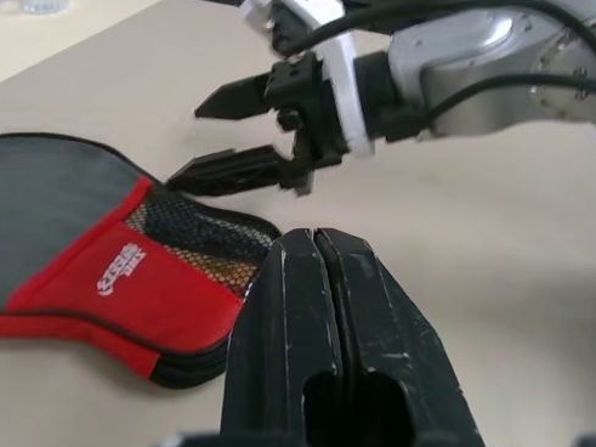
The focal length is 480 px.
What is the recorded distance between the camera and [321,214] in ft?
1.15

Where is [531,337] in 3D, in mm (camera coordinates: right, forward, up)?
(138, 292, -67)

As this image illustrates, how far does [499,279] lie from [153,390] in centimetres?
22.6

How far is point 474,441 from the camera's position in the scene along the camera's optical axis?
0.06 m

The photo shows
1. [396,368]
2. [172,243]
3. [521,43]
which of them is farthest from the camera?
[172,243]

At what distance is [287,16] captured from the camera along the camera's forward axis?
22.2 centimetres

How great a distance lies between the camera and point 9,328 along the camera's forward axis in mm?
242

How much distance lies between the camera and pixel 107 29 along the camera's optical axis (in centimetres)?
59.5

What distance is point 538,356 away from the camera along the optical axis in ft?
0.93

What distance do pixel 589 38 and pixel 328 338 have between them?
0.20 metres

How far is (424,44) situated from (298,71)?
0.07 meters

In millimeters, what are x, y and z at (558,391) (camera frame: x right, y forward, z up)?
(141, 267, -91)

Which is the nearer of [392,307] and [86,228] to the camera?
[392,307]

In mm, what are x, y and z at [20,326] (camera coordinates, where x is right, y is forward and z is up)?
(-144, 242, -54)

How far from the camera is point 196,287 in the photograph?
26.2 cm

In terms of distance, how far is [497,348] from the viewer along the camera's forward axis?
0.930 ft

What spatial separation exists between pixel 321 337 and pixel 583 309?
308 mm

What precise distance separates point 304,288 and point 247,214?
0.820 feet

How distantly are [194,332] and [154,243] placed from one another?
67 mm

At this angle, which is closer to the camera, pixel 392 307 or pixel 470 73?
pixel 392 307

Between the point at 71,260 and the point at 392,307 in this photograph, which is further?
the point at 71,260

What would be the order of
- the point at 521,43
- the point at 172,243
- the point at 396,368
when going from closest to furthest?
the point at 396,368 → the point at 521,43 → the point at 172,243

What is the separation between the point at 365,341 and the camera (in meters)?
0.07
